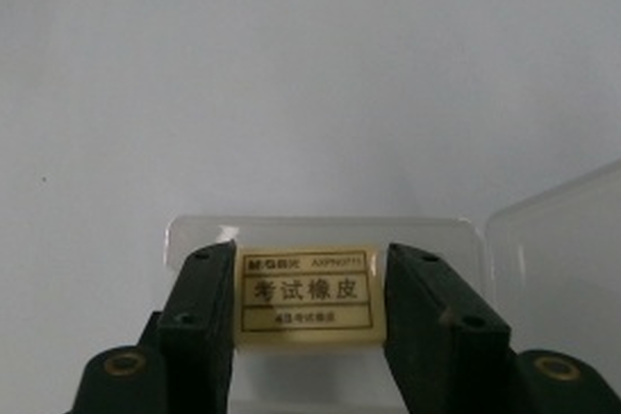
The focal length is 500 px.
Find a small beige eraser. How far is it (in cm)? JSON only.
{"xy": [310, 305], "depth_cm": 8.9}
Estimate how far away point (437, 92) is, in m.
0.146
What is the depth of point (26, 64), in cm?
16.4
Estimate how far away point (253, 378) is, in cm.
12.5
